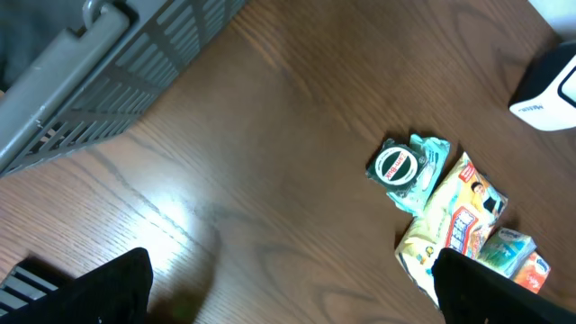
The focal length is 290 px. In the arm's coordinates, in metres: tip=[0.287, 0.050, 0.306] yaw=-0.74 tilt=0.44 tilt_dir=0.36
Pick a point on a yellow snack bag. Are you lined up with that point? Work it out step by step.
Yellow snack bag: pixel (450, 229)
Spot straight below the gripper: (241, 171)
Gap right in the image ≈ 0.302 m
Gap up in the image ≈ -0.085 m
Image right, in the arm's axes = (cos(yaw), sin(yaw)) = (cos(-0.74), sin(-0.74)) = (0.738, -0.674)
Image up, in the arm's axes = (-sin(yaw), cos(yaw)) = (0.674, 0.738)
Move = gap right · image right + gap up · image up = 0.302 · (0.738, -0.674) + (-0.085) · (0.674, 0.738) = (0.166, -0.266) m
New position = tip + move = (0.287, 0.050) + (0.166, -0.266) = (0.453, -0.216) m
Distance to move = √(0.166² + (-0.266)²) = 0.314 m
Lined up (within 0.02 m)? 0.314 ≥ 0.02, so no
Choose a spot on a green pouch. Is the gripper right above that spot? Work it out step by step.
Green pouch: pixel (409, 166)
Spot straight below the gripper: (241, 171)
Gap right in the image ≈ 0.226 m
Gap up in the image ≈ 0.009 m
Image right, in the arm's axes = (cos(yaw), sin(yaw)) = (cos(-0.74), sin(-0.74)) = (0.738, -0.674)
Image up, in the arm's axes = (-sin(yaw), cos(yaw)) = (0.674, 0.738)
Move = gap right · image right + gap up · image up = 0.226 · (0.738, -0.674) + 0.009 · (0.674, 0.738) = (0.173, -0.146) m
New position = tip + move = (0.287, 0.050) + (0.173, -0.146) = (0.460, -0.096) m
Distance to move = √(0.173² + (-0.146)²) = 0.226 m
Lined up (within 0.02 m)? 0.226 ≥ 0.02, so no
